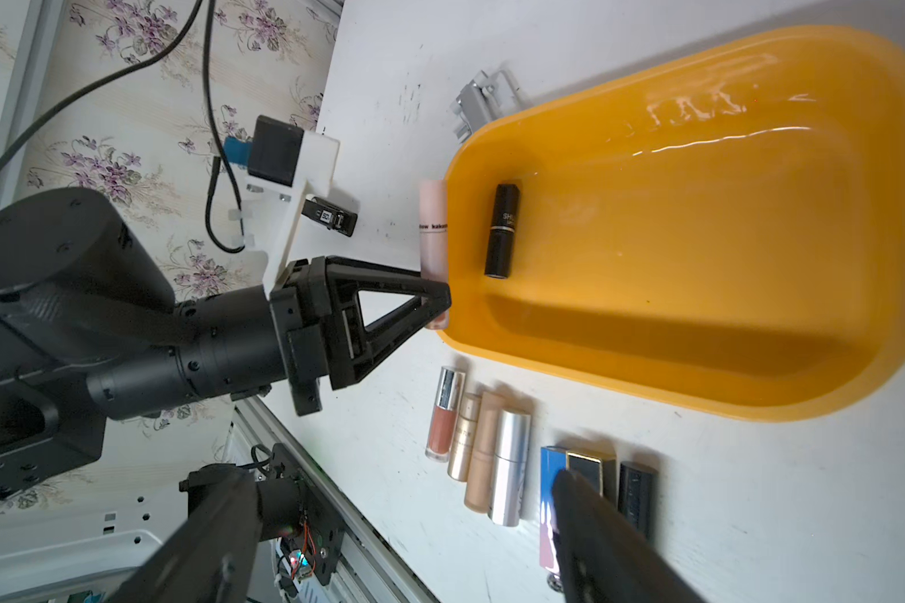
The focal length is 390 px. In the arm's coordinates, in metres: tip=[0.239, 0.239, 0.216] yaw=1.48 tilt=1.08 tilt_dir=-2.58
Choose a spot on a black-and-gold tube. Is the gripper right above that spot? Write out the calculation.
Black-and-gold tube: pixel (589, 462)
Spot straight below the gripper: (669, 447)
Error right in the image: about -0.039 m
Error up in the image: about -0.010 m
Image right, in the arm's axes = (cos(yaw), sin(yaw)) = (cos(1.48), sin(1.48)) = (0.091, 0.996)
Image up, in the arm's axes = (-sin(yaw), cos(yaw)) = (-0.996, 0.091)
Move = error right * image right + error up * image up = -0.039 * (0.091, 0.996) + (-0.010) * (-0.996, 0.091) = (0.006, -0.040) m
New position = tip + move = (0.239, 0.239) + (0.006, -0.040) = (0.245, 0.199) m
Length of the move = sqrt(0.006^2 + (-0.040)^2) = 0.040 m
Lined up (within 0.02 m)? 0.040 >= 0.02, so no
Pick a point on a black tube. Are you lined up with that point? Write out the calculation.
Black tube: pixel (637, 492)
Spot straight below the gripper: (669, 447)
Error right in the image: about -0.015 m
Error up in the image: about -0.022 m
Image right, in the arm's axes = (cos(yaw), sin(yaw)) = (cos(1.48), sin(1.48)) = (0.091, 0.996)
Image up, in the arm's axes = (-sin(yaw), cos(yaw)) = (-0.996, 0.091)
Move = error right * image right + error up * image up = -0.015 * (0.091, 0.996) + (-0.022) * (-0.996, 0.091) = (0.021, -0.017) m
New position = tip + move = (0.239, 0.239) + (0.021, -0.017) = (0.260, 0.222) m
Length of the move = sqrt(0.021^2 + (-0.017)^2) = 0.027 m
Lined up (within 0.02 m)? 0.027 >= 0.02, so no
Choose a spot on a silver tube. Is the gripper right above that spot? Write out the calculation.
Silver tube: pixel (508, 468)
Spot straight below the gripper: (669, 447)
Error right in the image: about -0.100 m
Error up in the image: about -0.019 m
Image right, in the arm's axes = (cos(yaw), sin(yaw)) = (cos(1.48), sin(1.48)) = (0.091, 0.996)
Image up, in the arm's axes = (-sin(yaw), cos(yaw)) = (-0.996, 0.091)
Move = error right * image right + error up * image up = -0.100 * (0.091, 0.996) + (-0.019) * (-0.996, 0.091) = (0.010, -0.101) m
New position = tip + move = (0.239, 0.239) + (0.010, -0.101) = (0.249, 0.138) m
Length of the move = sqrt(0.010^2 + (-0.101)^2) = 0.101 m
Lined up (within 0.02 m)? 0.101 >= 0.02, so no
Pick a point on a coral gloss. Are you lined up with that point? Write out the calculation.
Coral gloss: pixel (444, 414)
Spot straight below the gripper: (669, 447)
Error right in the image: about -0.161 m
Error up in the image: about 0.015 m
Image right, in the arm's axes = (cos(yaw), sin(yaw)) = (cos(1.48), sin(1.48)) = (0.091, 0.996)
Image up, in the arm's axes = (-sin(yaw), cos(yaw)) = (-0.996, 0.091)
Move = error right * image right + error up * image up = -0.161 * (0.091, 0.996) + 0.015 * (-0.996, 0.091) = (-0.030, -0.159) m
New position = tip + move = (0.239, 0.239) + (-0.030, -0.159) = (0.209, 0.080) m
Length of the move = sqrt((-0.030)^2 + (-0.159)^2) = 0.162 m
Lined up (within 0.02 m)? 0.162 >= 0.02, so no
